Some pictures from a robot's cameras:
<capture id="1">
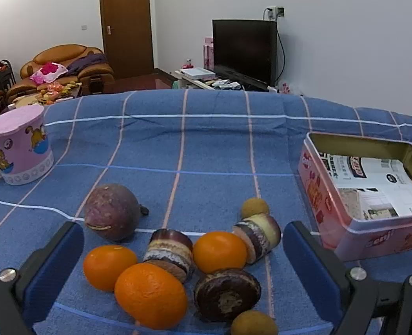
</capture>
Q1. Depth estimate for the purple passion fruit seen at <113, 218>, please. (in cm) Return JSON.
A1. {"answer_cm": 17.2}

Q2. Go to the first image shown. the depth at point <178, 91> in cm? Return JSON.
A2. {"answer_cm": 34.9}

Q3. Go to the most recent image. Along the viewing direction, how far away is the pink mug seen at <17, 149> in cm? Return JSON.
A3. {"answer_cm": 22.6}

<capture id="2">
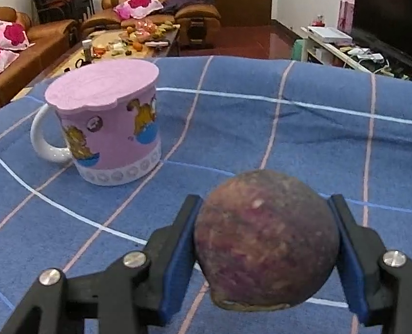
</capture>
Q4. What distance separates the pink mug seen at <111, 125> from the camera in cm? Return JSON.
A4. {"answer_cm": 21.7}

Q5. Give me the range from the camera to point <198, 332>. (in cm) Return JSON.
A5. {"answer_cm": 14.7}

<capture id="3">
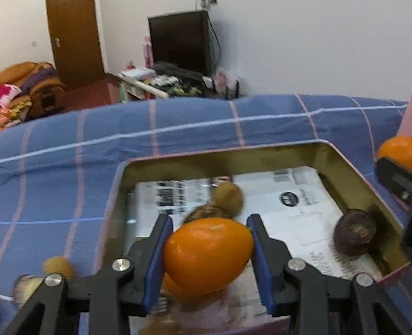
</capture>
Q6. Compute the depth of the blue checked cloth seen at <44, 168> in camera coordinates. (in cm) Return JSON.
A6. {"answer_cm": 22.8}

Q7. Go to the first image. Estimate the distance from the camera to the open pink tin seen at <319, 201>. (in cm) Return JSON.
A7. {"answer_cm": 21.3}

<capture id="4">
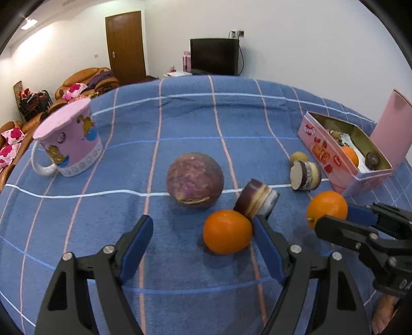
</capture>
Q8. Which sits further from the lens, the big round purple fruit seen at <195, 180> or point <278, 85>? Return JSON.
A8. {"answer": "point <278, 85>"}

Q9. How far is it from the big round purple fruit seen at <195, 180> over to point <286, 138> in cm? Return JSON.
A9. {"answer_cm": 19.5}

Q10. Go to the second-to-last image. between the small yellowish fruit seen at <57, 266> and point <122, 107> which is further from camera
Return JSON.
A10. {"answer": "point <122, 107>"}

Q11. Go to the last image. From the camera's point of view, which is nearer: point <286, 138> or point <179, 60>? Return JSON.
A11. {"answer": "point <286, 138>"}

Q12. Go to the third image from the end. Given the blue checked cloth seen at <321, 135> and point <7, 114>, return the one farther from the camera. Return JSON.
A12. {"answer": "point <7, 114>"}

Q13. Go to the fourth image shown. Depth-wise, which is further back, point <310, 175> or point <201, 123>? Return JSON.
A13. {"answer": "point <201, 123>"}

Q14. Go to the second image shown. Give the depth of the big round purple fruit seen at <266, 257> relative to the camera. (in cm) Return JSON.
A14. {"answer_cm": 7.9}

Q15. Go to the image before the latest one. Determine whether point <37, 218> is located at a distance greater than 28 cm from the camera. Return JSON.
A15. {"answer": false}

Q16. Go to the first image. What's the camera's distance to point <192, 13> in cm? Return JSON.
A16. {"answer_cm": 244.7}

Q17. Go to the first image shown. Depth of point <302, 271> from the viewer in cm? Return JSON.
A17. {"answer_cm": 8.9}

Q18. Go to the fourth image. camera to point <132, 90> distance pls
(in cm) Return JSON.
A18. {"answer_cm": 23.9}

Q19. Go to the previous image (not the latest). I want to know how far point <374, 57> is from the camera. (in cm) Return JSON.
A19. {"answer_cm": 68.9}

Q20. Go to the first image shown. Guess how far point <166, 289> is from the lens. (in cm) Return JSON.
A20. {"answer_cm": 12.4}

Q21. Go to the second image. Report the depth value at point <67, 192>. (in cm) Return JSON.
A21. {"answer_cm": 24.4}

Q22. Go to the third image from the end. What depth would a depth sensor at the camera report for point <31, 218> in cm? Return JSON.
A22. {"answer_cm": 21.7}

